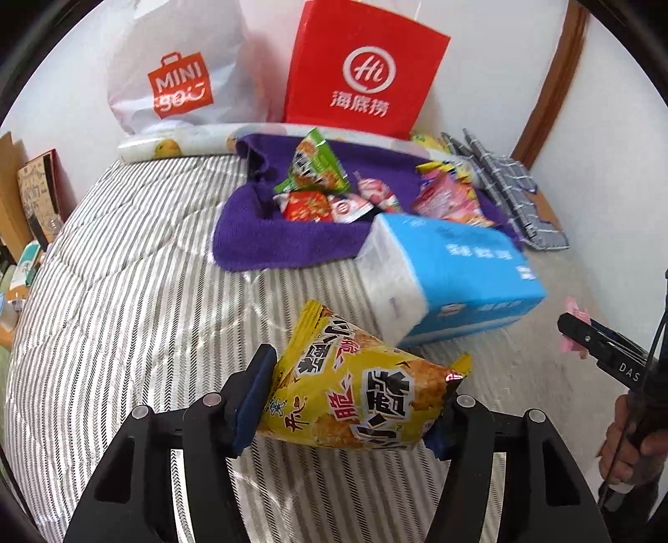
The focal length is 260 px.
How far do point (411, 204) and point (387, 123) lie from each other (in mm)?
193

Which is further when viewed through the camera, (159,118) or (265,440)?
(159,118)

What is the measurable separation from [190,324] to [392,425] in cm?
13.9

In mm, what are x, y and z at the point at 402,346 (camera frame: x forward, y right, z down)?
(168, 43, 42)

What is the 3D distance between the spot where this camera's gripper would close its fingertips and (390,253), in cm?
7.4

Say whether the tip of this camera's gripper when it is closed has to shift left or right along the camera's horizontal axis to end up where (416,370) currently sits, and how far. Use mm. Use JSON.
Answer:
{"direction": "right", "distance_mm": 26}

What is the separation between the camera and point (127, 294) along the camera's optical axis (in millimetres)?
146

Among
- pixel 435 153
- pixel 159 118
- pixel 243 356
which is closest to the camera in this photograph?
pixel 243 356

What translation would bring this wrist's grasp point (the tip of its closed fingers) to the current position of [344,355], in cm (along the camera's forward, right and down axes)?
(-4.1, 0.2, -0.9)

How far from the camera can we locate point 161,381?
11.9cm

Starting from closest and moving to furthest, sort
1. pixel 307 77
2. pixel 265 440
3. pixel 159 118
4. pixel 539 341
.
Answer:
1. pixel 265 440
2. pixel 539 341
3. pixel 159 118
4. pixel 307 77

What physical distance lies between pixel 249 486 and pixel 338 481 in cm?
4.8

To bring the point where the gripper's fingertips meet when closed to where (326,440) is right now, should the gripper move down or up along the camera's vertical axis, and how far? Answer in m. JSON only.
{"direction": "down", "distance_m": 0.022}

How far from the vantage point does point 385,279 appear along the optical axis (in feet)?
0.568

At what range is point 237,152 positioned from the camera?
29.3 cm

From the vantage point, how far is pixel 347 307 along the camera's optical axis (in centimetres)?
19.0

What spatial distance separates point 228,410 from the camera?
70 mm

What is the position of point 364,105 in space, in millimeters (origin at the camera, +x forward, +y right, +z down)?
(347, 40, -292)

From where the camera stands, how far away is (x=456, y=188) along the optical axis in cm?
24.6

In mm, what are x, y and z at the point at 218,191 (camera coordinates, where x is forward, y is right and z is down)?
(246, -132, -101)

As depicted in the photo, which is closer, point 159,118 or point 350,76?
point 159,118

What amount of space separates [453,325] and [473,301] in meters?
0.024

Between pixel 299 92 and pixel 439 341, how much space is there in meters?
0.386

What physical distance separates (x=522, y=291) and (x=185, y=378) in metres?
0.247

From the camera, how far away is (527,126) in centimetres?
50.2

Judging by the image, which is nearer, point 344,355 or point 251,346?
point 344,355

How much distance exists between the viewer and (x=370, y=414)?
77 millimetres
